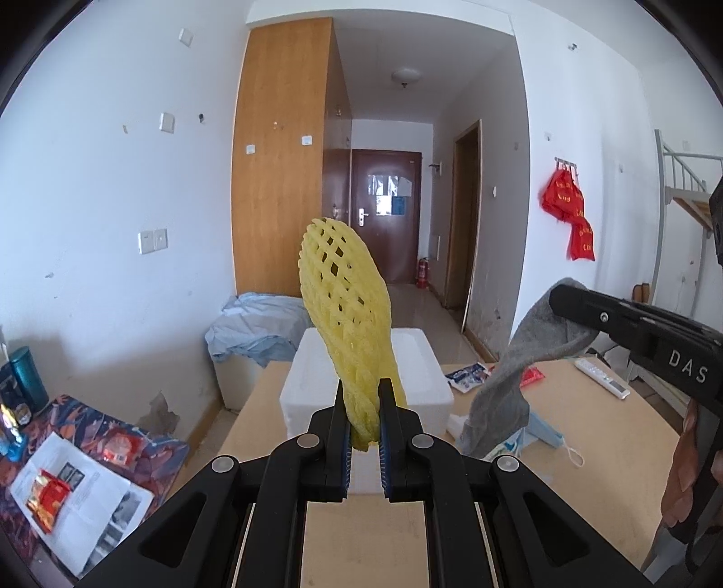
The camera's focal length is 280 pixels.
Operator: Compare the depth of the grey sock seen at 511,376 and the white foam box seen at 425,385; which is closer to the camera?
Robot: the grey sock
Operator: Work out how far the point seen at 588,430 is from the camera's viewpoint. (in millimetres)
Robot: 368 millimeters
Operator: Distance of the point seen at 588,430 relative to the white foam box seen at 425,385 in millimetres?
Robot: 401 millimeters
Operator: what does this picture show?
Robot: a black gripper holding a yellow foam net over a wooden table in a lived-in room, with a second gripper holding a grey cloth item on the right.
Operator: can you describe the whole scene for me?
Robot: it's a room with white walls, a tall wooden cabinet and a short hallway leading to a dark reddish-brown door. in front there's a light wooden table with a white box on it, and a black gripper is holding up a yellow foam mesh sleeve. on the right another black gripper holds a grey piece of fabric, with a metal bunk frame behind it and red cloth hanging on the wall.
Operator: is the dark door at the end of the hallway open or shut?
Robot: it's shut
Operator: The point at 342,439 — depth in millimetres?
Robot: 83 millimeters
